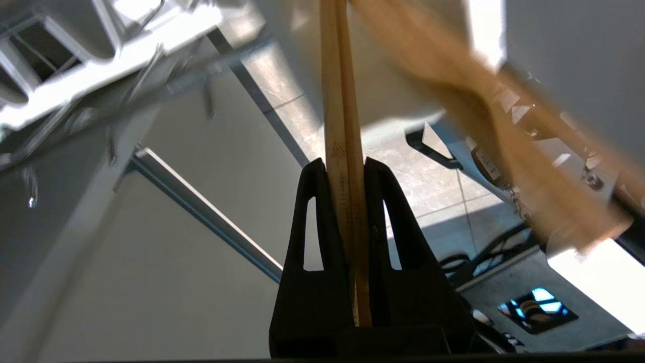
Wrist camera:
depth from camera for the spot at column 78, row 266
In centimeters, please. Just the number.
=> 26.9
Guess how far the spot at column 571, row 268 is from the lens. In centimeters, please. Just the number.
=> 29.8
The spot at column 51, row 316 to the spot at column 468, row 289, how far? In centimeters, please. Just the number.
=> 38.1
The spot at column 468, row 289: how much farther than the spot at column 51, row 316? In centimeters, please. Just the number.
=> 12.1
Estimate the camera's range to the spot at column 471, row 283. In centimeters, please. Just the number.
=> 35.7
nearer the camera? the spot at column 522, row 247 or the spot at column 60, row 290
=> spot at column 60, row 290
